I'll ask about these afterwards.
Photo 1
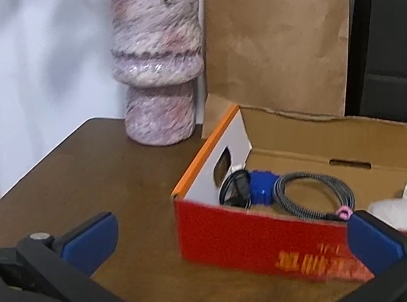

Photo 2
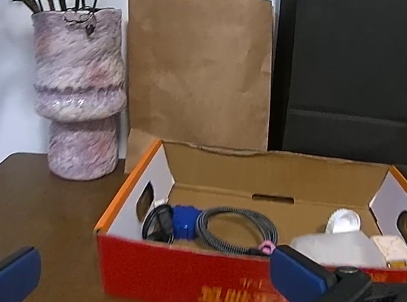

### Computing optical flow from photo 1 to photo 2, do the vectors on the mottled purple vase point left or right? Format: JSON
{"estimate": "left"}

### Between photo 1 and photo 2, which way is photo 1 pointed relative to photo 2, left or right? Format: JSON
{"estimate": "left"}

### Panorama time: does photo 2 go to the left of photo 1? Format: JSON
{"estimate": "no"}

